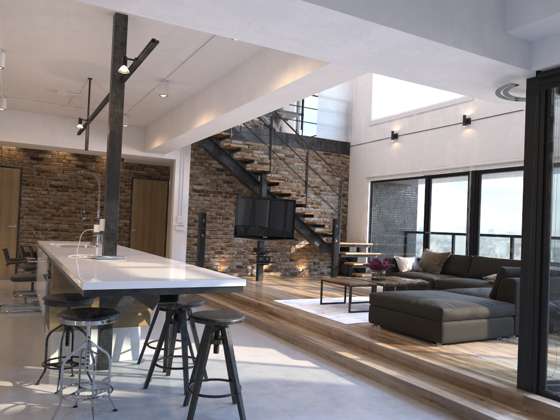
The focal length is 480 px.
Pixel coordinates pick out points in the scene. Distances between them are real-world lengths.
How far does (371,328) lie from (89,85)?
426 cm

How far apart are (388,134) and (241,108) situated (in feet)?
17.5

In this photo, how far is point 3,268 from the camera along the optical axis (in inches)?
358

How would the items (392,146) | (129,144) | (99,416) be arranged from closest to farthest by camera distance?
(99,416) < (129,144) < (392,146)

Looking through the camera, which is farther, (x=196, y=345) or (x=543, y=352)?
(x=196, y=345)

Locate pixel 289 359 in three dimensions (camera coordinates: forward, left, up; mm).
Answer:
(4396, -82, -1288)

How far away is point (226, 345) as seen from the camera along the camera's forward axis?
3004 millimetres

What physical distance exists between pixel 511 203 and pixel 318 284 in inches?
136

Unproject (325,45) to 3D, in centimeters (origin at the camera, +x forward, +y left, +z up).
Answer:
(280, -26, 99)

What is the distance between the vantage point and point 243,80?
496 centimetres

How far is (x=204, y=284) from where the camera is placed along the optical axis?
2.49m

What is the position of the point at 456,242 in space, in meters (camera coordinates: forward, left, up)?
(8.23, -3.00, -0.43)

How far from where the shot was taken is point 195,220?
358 inches

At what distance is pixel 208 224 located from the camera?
920 cm

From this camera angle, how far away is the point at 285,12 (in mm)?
2390

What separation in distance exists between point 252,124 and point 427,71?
5637 millimetres

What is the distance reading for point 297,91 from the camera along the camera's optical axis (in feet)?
14.3

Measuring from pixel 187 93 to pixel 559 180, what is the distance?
455cm

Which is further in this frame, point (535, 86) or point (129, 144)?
point (129, 144)

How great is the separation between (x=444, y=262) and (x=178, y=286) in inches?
237

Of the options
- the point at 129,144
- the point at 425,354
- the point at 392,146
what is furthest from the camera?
the point at 392,146

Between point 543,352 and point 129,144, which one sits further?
point 129,144

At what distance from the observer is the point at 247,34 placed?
8.78ft
